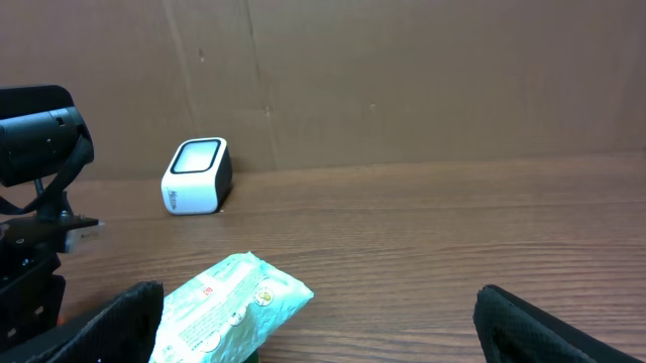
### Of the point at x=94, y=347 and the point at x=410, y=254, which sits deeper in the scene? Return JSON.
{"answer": "point at x=410, y=254"}

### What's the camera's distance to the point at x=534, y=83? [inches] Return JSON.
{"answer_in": 21.2}

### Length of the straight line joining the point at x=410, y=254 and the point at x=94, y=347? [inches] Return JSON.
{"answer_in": 14.1}

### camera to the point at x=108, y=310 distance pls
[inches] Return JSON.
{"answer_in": 2.9}

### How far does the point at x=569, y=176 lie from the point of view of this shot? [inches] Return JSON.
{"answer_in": 20.1}

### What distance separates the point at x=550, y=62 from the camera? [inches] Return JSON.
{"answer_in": 20.6}

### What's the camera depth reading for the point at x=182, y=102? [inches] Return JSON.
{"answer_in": 24.5}

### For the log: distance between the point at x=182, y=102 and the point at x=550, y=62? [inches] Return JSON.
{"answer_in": 25.3}

